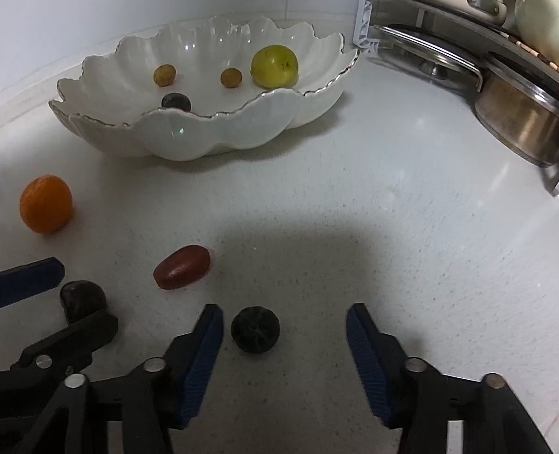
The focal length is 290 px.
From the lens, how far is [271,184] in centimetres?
19.7

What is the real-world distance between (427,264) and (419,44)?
0.316m

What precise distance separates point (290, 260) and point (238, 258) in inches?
1.14

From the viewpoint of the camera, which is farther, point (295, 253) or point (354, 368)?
point (295, 253)

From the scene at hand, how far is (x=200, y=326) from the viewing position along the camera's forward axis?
3.92 inches

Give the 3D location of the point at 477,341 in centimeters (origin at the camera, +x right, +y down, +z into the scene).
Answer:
(11.3, 6.5, 12.5)

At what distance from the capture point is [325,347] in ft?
0.419

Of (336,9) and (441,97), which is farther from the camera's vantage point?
(336,9)

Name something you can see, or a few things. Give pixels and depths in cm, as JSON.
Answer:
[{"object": "table", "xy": [373, 210], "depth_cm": 18.5}, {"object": "dark fruit apiece", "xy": [255, 327], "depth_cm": 12.1}]

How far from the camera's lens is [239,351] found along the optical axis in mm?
126

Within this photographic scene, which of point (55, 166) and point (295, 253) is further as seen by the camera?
point (55, 166)

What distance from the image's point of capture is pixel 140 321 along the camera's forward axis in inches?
5.18

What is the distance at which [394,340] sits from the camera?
0.278 feet

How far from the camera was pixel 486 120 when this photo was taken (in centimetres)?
27.8

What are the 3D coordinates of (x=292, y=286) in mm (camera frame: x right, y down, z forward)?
(7, 31, 148)

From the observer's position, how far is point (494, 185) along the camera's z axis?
8.36 inches

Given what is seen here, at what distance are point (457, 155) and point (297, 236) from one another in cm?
19.3

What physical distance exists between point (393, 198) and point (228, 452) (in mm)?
186
